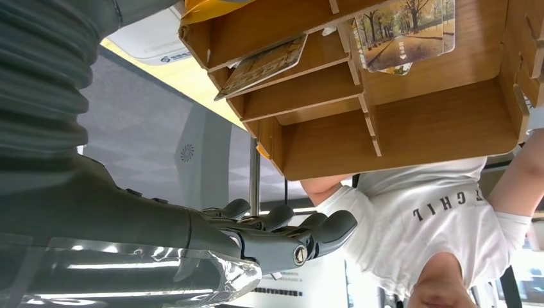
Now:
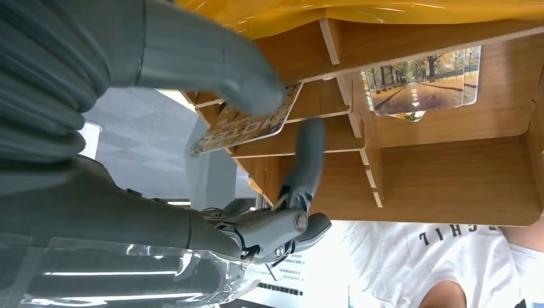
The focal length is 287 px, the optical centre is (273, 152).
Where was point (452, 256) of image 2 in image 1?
[445, 228]
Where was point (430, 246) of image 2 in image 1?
[424, 221]
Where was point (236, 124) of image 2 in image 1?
[253, 72]
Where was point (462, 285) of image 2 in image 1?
[456, 255]
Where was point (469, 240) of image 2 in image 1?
[459, 212]
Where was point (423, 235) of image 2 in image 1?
[416, 211]
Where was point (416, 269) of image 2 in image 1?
[413, 244]
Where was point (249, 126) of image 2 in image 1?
[267, 69]
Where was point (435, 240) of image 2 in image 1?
[428, 215]
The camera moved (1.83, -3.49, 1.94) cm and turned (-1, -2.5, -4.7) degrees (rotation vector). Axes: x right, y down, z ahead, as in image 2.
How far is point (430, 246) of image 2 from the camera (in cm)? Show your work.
Same point in image 1: (424, 221)
Lens distortion: small
Without the rotation = (424, 221) rotated by (1, 2.5, 4.7) degrees = (433, 230)
Parallax in y = 230 - 246 = -16 px
Pixels from centre = 230 - 152 = 78 px
Depth = (focal length * move down - pixels from centre * move ahead) / parallax = (287 * (-3.49) - 78 * 1.94) / (-16) = (-1001.63 - 151.32) / (-16) = -1152.95 / (-16) = 72.1 cm
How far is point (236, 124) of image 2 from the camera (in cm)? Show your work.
Same point in image 1: (253, 72)
Lens distortion: small
Without the rotation = (253, 72) rotated by (1, 2.5, 4.7) degrees = (272, 66)
Parallax in y = 66 - 124 = -58 px
Pixels from centre = 66 - 152 = -86 px
Depth = (focal length * move down - pixels from centre * move ahead) / parallax = (287 * (-3.49) - (-86) * 1.94) / (-58) = (-1001.63 - (-166.84)) / (-58) = -834.79 / (-58) = 14.4 cm
